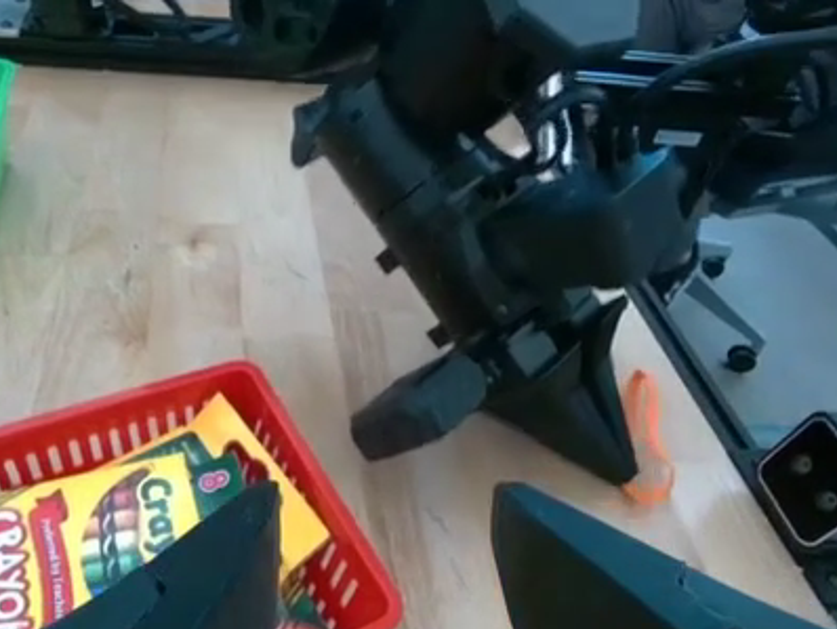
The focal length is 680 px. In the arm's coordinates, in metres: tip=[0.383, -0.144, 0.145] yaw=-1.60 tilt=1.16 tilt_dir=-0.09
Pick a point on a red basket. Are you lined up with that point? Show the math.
Red basket: at (70, 552)
Going straight down, the gripper lands: below the image
Error right in the image ≈ -0.074 m
Error up in the image ≈ 0.045 m
Image right, in the arm's axes = (cos(yaw), sin(yaw)) = (cos(-1.60), sin(-1.60)) = (-0.029, -1.000)
Image up, in the arm's axes = (-sin(yaw), cos(yaw)) = (1.000, -0.029)
Move = error right × image right + error up × image up = -0.074 × (-0.029, -1.000) + 0.045 × (1.000, -0.029) = (0.047, 0.073) m
New position = tip + move = (0.383, -0.144) + (0.047, 0.073) = (0.430, -0.071) m
Length of the move = √(0.047² + 0.073²) = 0.087 m
Lined up (within 0.02 m)? 0.087 ≥ 0.02, so no
